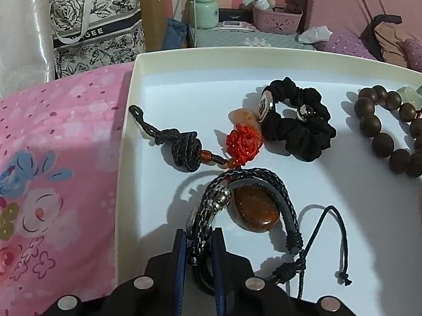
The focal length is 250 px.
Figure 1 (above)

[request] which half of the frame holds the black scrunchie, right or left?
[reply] right
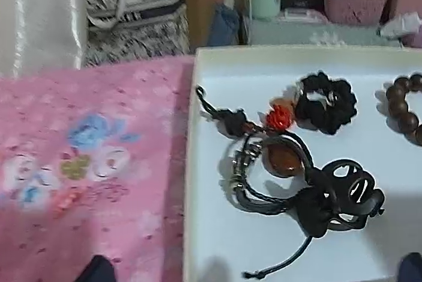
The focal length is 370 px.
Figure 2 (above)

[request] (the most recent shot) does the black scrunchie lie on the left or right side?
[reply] right
